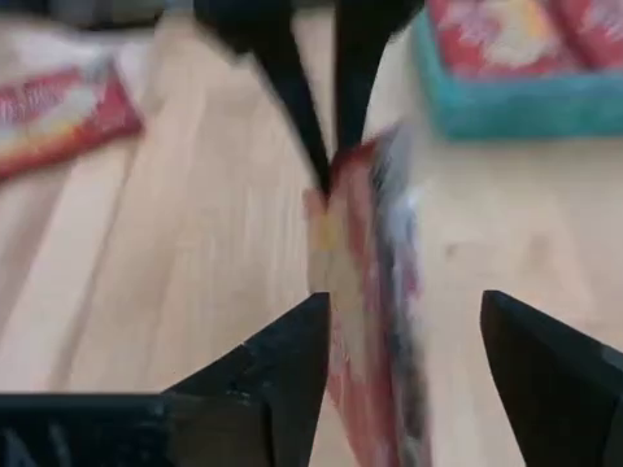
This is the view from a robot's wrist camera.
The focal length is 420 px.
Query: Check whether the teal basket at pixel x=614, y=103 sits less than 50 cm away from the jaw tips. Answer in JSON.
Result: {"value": true}
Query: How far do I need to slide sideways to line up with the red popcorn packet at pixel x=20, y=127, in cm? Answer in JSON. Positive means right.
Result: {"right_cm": -28.7}
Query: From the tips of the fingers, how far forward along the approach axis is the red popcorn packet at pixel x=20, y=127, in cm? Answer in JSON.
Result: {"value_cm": 24.6}
